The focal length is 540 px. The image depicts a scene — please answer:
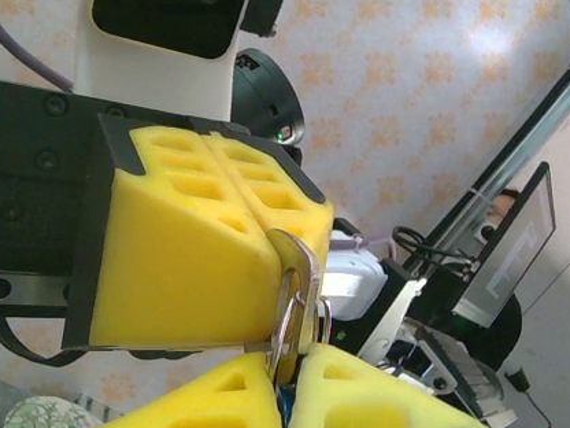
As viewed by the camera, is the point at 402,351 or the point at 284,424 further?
the point at 402,351

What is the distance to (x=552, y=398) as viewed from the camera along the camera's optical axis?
123.95 inches

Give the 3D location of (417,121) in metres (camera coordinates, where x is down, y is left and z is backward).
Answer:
(-0.142, -0.202, -0.816)

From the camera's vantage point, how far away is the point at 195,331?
0.10 m

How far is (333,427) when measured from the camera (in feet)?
0.24

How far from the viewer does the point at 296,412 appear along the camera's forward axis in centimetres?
7.1

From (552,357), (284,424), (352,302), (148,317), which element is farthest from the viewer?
(552,357)

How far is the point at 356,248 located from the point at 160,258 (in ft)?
1.25

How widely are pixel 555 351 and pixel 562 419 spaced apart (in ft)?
1.53

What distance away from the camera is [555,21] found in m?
0.82

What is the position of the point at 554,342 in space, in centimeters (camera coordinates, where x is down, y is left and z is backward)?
(71.4, -150.6, -304.1)

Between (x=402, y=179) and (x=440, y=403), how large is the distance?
2.590ft

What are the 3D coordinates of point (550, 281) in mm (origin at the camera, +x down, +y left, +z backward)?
(367, -1444, -2942)

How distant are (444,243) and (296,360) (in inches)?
31.62

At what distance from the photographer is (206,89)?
0.16 m

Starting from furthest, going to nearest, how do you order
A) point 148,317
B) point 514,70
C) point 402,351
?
point 514,70, point 402,351, point 148,317

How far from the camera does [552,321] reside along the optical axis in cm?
300.0

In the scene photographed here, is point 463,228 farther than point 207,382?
Yes

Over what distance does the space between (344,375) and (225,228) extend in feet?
0.10

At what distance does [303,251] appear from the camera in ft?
0.30

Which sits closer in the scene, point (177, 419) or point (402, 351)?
point (177, 419)

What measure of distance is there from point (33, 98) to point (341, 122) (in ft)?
2.21

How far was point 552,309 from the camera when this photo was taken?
298.3 centimetres
